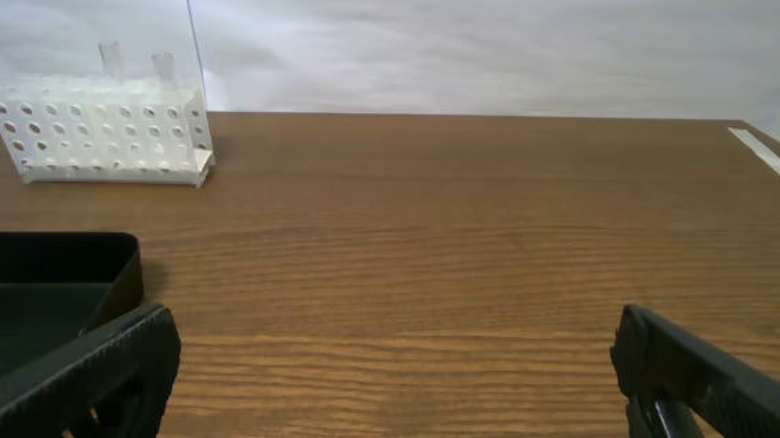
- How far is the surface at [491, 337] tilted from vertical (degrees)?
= 90
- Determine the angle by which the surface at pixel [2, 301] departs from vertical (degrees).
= 87
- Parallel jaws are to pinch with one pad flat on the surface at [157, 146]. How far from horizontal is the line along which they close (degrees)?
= 0
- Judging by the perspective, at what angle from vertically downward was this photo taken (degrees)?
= 54
